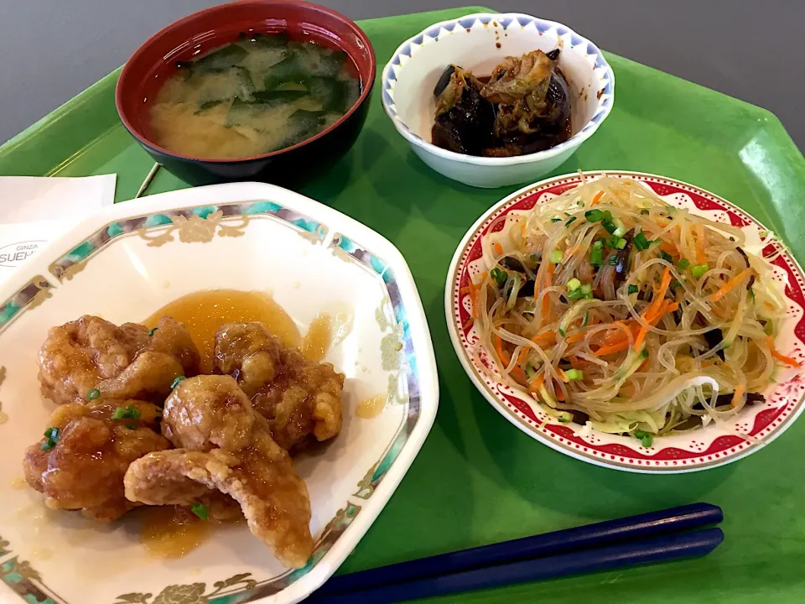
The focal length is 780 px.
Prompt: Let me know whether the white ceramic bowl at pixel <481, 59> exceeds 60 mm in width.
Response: Yes

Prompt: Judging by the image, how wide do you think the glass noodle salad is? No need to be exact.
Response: 142 mm

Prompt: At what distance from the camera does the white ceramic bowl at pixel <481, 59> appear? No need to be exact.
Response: 444 mm

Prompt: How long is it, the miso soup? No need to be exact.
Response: 110 mm

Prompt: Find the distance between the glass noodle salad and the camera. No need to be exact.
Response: 332 mm

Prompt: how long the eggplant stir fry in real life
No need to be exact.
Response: 71 mm

